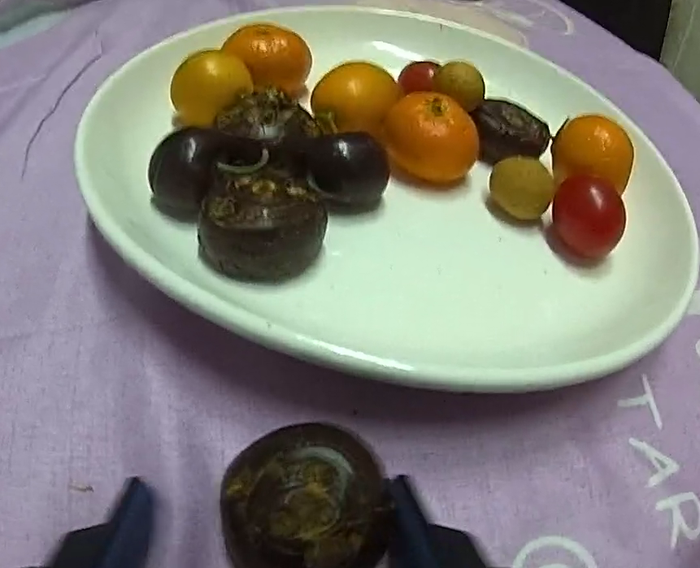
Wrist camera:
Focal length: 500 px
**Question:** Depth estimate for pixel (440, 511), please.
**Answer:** 12.1 centimetres.

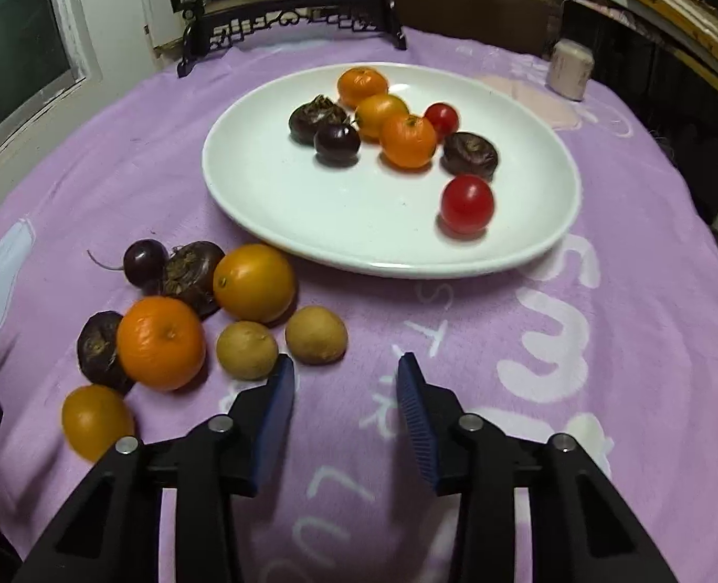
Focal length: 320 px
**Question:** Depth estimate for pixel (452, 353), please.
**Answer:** 14.0 centimetres.

